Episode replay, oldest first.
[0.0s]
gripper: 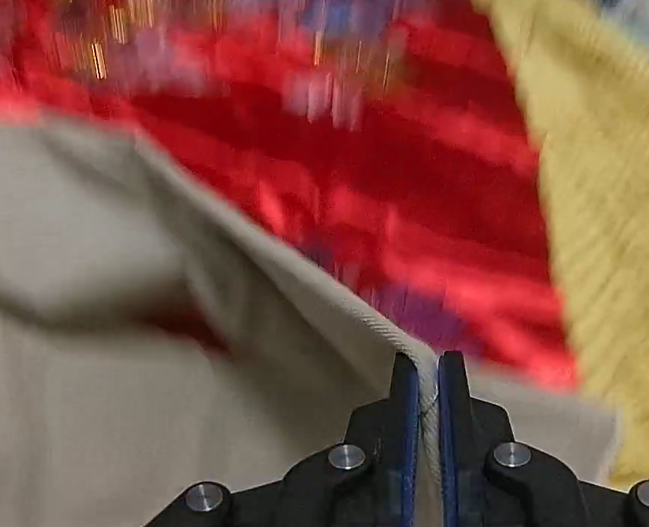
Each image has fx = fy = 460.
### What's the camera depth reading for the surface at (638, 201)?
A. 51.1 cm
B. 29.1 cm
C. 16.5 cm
A

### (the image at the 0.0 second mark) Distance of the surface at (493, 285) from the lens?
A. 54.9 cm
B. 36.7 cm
B

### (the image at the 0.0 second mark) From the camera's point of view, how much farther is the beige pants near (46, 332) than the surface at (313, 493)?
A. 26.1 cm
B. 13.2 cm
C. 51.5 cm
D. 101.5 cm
B

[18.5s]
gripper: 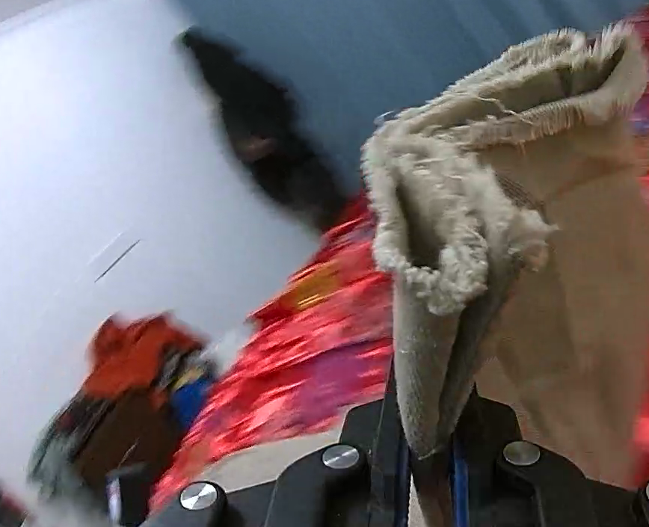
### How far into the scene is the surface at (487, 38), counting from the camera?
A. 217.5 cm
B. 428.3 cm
A

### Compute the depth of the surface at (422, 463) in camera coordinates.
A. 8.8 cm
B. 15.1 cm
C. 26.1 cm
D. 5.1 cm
A

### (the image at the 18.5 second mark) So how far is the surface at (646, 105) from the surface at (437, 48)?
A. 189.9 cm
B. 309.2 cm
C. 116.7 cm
A

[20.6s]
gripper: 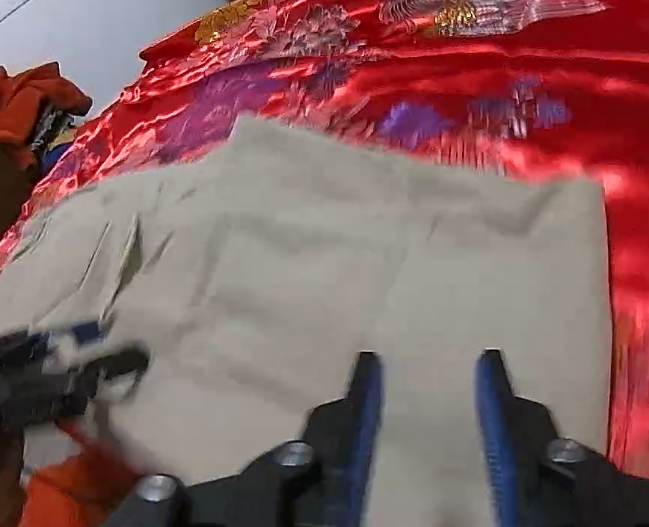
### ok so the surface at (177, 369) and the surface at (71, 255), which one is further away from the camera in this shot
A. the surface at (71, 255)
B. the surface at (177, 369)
A

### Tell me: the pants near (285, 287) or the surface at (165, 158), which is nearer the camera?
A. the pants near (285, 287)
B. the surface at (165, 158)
A

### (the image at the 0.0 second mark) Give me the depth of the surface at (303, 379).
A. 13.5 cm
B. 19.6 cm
B

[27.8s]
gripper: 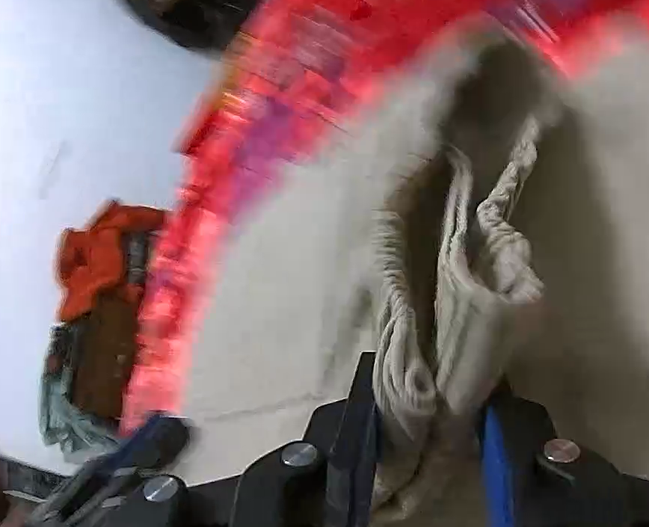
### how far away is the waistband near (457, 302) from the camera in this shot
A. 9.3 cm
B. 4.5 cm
A

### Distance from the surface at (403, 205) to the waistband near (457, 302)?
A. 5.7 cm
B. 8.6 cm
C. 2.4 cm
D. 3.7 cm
D

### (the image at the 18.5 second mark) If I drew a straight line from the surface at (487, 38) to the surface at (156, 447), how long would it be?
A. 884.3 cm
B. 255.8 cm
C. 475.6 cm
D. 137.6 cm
B

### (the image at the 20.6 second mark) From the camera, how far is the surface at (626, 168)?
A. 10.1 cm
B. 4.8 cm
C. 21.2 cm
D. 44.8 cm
C

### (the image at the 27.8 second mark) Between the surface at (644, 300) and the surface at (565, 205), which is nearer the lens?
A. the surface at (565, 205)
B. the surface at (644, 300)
B

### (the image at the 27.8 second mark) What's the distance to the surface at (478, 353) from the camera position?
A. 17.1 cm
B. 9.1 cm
B

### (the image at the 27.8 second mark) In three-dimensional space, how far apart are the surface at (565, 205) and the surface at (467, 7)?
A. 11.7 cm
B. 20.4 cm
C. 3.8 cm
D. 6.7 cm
B

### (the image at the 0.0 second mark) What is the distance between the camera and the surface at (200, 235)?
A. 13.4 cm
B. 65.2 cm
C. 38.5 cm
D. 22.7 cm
D

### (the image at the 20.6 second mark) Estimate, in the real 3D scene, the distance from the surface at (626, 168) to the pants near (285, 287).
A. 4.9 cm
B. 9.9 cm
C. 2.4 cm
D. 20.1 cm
D

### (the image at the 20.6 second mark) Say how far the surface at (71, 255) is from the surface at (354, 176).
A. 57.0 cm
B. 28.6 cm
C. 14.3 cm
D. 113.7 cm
B

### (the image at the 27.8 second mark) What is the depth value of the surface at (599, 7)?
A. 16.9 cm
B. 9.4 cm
A

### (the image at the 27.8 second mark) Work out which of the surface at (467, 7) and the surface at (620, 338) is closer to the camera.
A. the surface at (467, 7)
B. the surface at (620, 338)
B

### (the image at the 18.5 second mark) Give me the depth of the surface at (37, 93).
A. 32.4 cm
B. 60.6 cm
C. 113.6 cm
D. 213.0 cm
D

